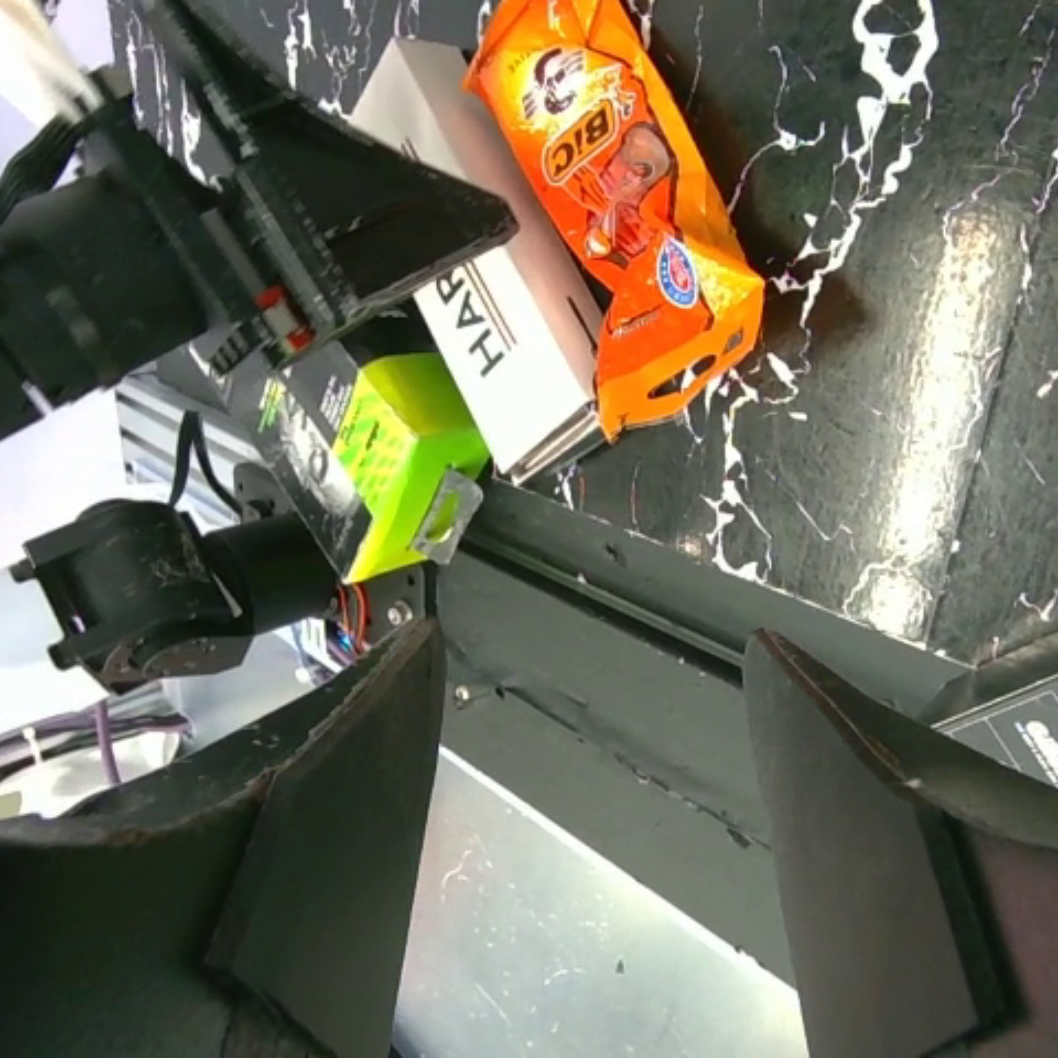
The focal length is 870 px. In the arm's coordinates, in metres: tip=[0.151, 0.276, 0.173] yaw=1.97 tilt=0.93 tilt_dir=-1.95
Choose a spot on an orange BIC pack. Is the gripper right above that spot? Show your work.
Orange BIC pack: pixel (565, 76)
Where the gripper would land: (956, 498)
Offset right in the picture ≈ -0.137 m
Offset up in the picture ≈ 0.134 m
Picture right, in the arm's axes = (cos(yaw), sin(yaw)) = (cos(1.97), sin(1.97)) = (-0.389, 0.921)
Picture up, in the arm's axes = (-sin(yaw), cos(yaw)) = (-0.921, -0.389)
Move = offset right × picture right + offset up × picture up = -0.137 × (-0.389, 0.921) + 0.134 × (-0.921, -0.389) = (-0.070, -0.178) m
New position = tip + move = (0.151, 0.276) + (-0.070, -0.178) = (0.081, 0.098) m
Length of the move = √((-0.070)² + (-0.178)²) = 0.191 m
Lined up (within 0.02 m)? 0.191 ≥ 0.02, so no
